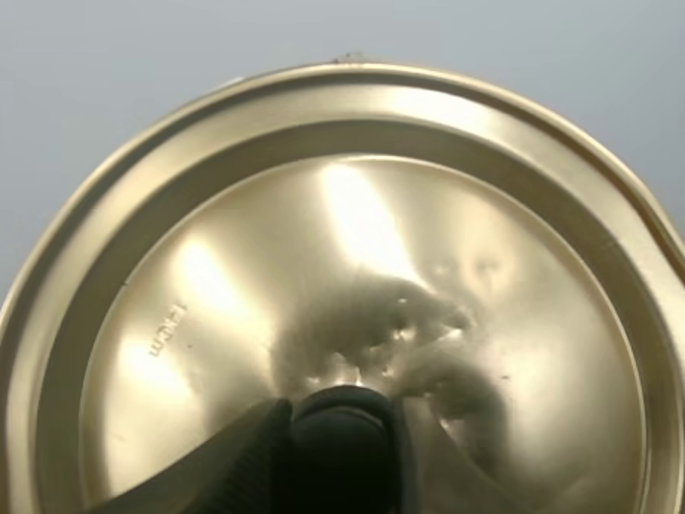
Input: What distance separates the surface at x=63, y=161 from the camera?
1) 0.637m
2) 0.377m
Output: 2
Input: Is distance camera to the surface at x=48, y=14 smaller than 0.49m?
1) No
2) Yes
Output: 2
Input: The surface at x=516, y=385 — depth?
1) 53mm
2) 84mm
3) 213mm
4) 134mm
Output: 4
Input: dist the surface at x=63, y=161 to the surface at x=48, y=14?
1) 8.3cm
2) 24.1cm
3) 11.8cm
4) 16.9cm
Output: 1
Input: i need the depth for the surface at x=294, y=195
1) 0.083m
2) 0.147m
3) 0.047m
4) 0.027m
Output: 2
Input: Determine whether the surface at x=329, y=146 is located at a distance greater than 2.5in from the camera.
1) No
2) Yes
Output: 2
